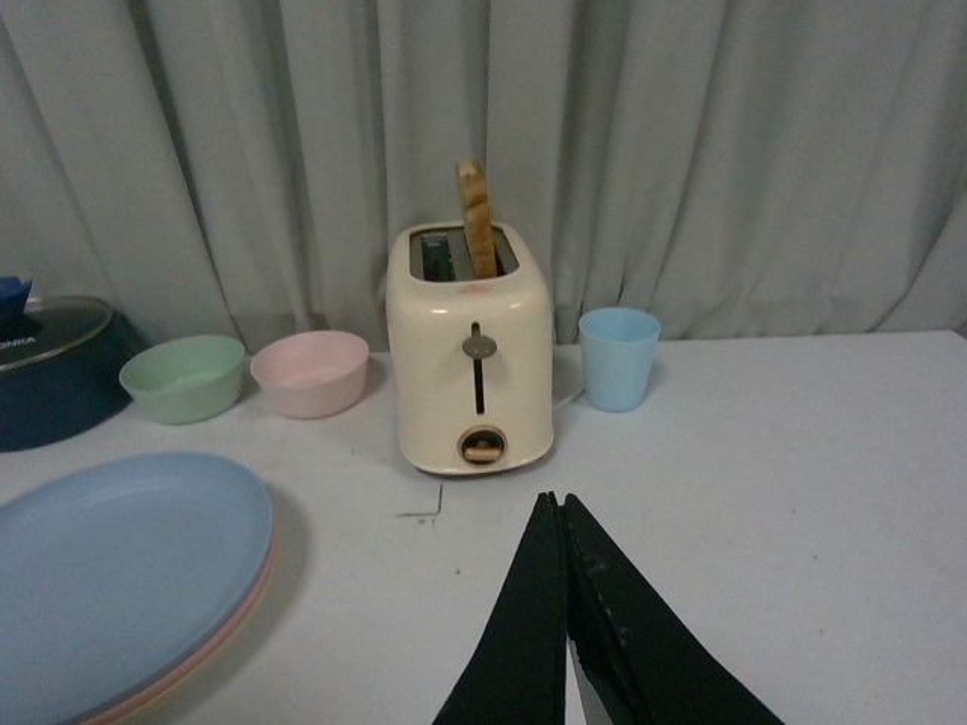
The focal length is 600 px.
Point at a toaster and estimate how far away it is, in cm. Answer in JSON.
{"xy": [472, 340], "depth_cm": 42.8}
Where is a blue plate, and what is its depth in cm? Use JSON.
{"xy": [132, 555], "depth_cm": 43.6}
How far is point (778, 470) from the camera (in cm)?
51.3
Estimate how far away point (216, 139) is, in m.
0.565
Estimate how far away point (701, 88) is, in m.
0.542
